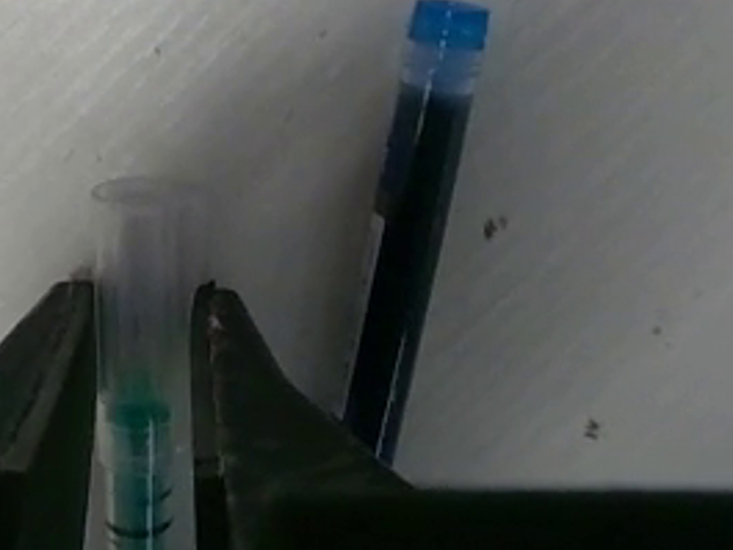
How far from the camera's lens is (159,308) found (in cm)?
14.8

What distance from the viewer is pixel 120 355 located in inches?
5.87

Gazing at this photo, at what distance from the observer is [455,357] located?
0.524 feet

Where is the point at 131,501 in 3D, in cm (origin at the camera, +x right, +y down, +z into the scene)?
(-3.4, 3.2, 15.4)

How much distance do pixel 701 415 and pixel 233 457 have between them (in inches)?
3.94

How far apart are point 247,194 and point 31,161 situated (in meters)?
0.029

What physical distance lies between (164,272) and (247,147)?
2.0cm

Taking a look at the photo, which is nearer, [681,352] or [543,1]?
[543,1]

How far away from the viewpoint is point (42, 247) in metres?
0.145

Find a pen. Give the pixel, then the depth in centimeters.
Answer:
[142, 457], 15.3 centimeters

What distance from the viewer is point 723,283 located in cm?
16.1

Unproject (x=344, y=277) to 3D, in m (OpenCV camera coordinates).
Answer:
(-0.003, 0.000, 0.153)

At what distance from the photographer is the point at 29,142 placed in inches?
5.49

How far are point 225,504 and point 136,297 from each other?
0.074 meters

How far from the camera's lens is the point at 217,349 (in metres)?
0.116

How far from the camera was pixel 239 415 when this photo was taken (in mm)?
97

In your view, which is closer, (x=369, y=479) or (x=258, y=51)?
(x=369, y=479)

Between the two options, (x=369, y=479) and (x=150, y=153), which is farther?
(x=150, y=153)
